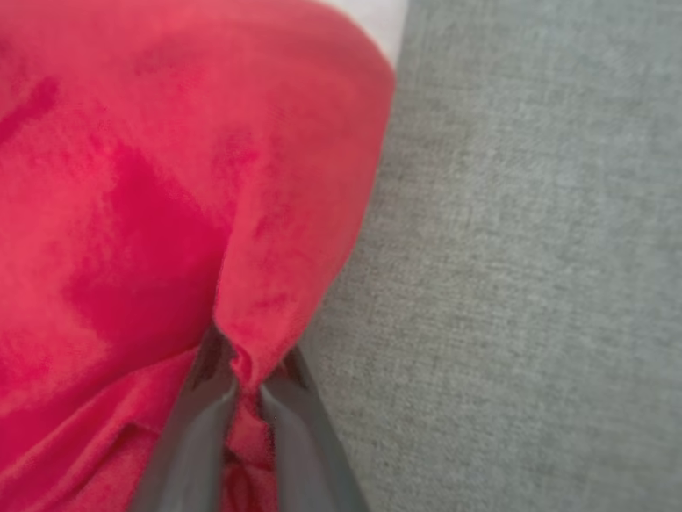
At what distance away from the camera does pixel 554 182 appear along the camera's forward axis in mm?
95

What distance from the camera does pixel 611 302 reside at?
9.3 cm

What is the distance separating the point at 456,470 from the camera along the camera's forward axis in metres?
0.089

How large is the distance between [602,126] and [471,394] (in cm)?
5.9

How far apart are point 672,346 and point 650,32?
6.3 cm

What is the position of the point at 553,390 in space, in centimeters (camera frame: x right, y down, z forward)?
(4.2, 2.7, 9.1)

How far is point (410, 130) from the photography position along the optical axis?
3.84 inches

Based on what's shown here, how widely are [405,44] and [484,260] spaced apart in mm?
49

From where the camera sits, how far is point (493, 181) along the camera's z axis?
96 millimetres

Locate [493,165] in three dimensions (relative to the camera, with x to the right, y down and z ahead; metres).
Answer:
(0.030, -0.018, 0.096)

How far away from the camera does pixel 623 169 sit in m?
0.096

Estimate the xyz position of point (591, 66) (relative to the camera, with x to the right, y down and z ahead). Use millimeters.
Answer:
(49, -37, 99)

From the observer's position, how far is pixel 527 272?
3.68 inches

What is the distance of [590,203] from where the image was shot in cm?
9.5

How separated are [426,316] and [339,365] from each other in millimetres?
21

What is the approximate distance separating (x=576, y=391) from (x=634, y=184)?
0.042m

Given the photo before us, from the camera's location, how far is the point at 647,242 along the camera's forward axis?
0.094 m
